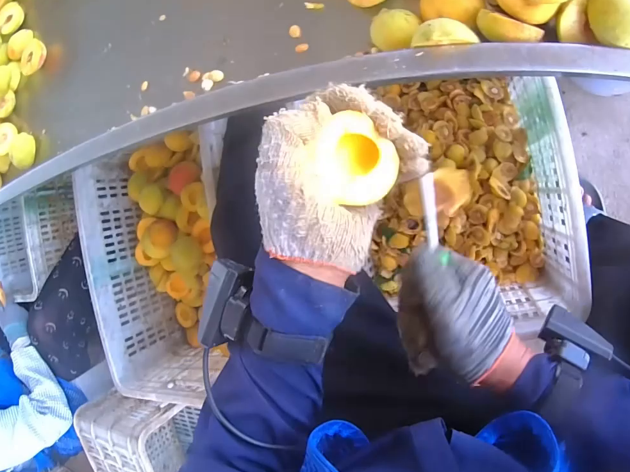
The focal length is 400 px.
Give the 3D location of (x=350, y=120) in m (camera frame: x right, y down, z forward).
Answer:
(0.023, -0.079, 0.261)

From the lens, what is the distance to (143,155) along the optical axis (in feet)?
2.554

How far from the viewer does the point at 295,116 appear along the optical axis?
0.808ft

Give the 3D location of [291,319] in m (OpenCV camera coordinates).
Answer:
(-0.017, 0.060, 0.279)

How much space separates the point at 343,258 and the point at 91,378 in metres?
0.972

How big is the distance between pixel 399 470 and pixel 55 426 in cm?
82.7

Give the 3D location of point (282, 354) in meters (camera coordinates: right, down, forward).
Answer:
(-0.025, 0.090, 0.291)

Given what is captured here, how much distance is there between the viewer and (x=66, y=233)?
95.5 cm

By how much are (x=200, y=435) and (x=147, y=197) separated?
1.896 ft

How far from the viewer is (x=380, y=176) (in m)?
0.277

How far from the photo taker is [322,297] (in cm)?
27.9

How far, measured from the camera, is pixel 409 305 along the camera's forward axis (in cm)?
30.9

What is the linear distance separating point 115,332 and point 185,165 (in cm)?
38.8

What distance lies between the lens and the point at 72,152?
45.1 cm

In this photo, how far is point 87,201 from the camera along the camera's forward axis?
730 millimetres

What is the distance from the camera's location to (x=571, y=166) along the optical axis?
406mm

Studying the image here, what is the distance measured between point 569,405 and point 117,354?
82.7 centimetres
